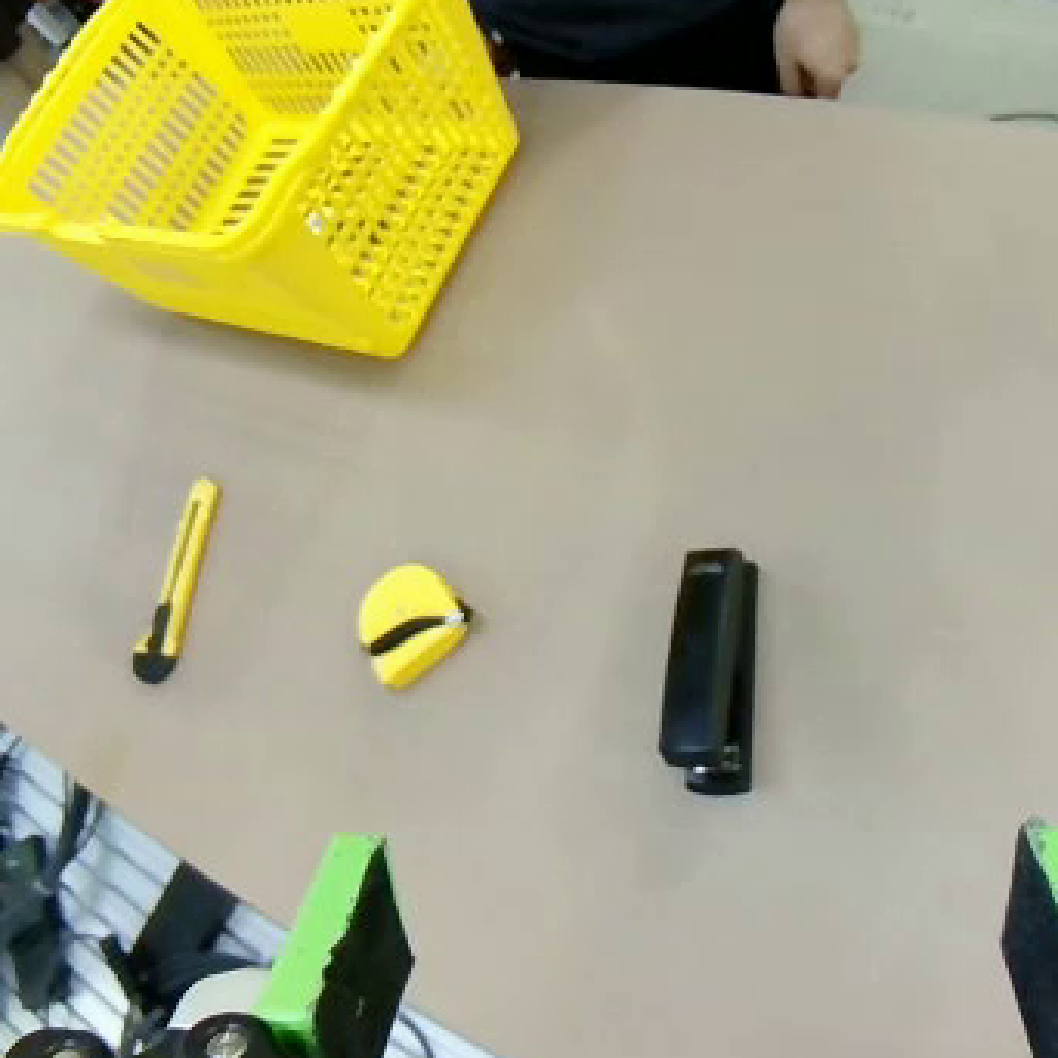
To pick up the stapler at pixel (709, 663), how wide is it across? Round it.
4 centimetres
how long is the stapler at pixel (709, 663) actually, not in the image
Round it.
12 centimetres
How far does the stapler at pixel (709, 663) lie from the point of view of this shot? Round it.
53 centimetres
